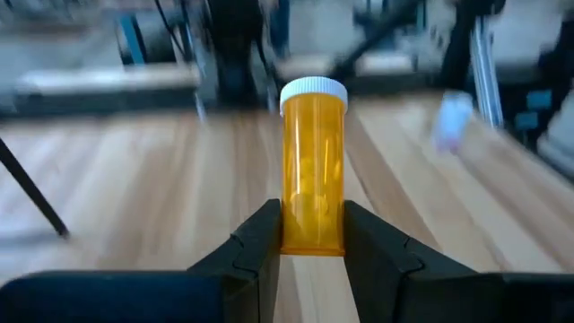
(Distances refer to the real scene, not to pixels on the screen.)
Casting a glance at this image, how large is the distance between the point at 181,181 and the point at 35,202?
12.7 cm

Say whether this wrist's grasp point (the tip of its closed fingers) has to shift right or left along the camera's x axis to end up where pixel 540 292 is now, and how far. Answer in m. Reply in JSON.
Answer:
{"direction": "right", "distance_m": 0.021}

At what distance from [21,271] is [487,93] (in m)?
0.584

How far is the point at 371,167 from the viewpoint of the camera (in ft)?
1.129

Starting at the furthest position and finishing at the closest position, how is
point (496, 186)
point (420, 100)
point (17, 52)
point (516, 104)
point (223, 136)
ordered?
point (17, 52), point (516, 104), point (420, 100), point (223, 136), point (496, 186)

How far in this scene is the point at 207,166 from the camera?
0.349 m

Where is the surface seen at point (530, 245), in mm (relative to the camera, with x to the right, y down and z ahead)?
(216, 73, 256)

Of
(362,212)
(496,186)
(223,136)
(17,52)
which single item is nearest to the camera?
(362,212)

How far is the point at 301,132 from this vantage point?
102 millimetres

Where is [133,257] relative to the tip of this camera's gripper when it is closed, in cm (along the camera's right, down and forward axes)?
(-14.6, 6.3, 14.3)

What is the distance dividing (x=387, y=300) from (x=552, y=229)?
30.4 centimetres

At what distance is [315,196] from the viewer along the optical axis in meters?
0.096

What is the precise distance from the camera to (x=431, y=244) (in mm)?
259

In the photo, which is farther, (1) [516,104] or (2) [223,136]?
(1) [516,104]

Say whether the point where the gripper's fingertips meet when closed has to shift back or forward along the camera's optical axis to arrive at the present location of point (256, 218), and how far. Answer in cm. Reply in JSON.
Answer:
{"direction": "back", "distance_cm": 2.3}

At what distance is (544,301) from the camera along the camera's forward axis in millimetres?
36

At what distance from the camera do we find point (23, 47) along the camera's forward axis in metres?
3.224

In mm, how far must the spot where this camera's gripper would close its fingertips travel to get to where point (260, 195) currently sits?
206

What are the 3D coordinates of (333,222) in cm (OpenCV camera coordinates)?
(1.4, 1.9, 9.5)

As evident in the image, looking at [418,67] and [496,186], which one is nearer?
[496,186]

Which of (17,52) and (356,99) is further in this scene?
(17,52)

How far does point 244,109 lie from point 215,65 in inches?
3.09

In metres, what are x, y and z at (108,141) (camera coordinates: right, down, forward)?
(-0.246, -0.031, 0.392)

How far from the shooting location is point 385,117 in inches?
17.11

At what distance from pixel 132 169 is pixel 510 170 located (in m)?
0.447

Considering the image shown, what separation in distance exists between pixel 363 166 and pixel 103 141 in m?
0.346

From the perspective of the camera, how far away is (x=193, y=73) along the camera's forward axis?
0.547m
